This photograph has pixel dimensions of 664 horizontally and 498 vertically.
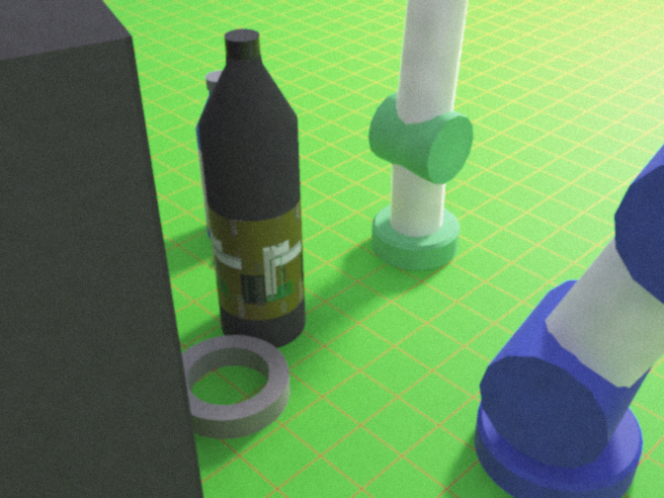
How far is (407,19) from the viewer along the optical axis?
819mm

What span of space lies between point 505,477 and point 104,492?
350 millimetres

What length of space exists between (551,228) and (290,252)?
380mm

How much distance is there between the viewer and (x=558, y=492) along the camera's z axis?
65.5cm

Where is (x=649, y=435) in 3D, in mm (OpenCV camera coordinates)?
(283, 166, 739)

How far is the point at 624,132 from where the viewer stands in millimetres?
1206

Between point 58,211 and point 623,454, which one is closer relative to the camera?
point 58,211

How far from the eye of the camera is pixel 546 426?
25.06 inches

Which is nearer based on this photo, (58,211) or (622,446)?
(58,211)

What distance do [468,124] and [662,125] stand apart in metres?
0.493

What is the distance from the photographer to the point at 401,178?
89.9 centimetres

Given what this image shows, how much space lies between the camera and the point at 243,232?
75.3 cm

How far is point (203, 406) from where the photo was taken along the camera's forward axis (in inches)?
29.17

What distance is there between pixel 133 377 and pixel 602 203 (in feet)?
2.556

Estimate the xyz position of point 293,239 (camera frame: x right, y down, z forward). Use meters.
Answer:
(-0.036, -0.009, 0.781)

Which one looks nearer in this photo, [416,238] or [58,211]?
[58,211]

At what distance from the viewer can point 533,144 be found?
1.179 m
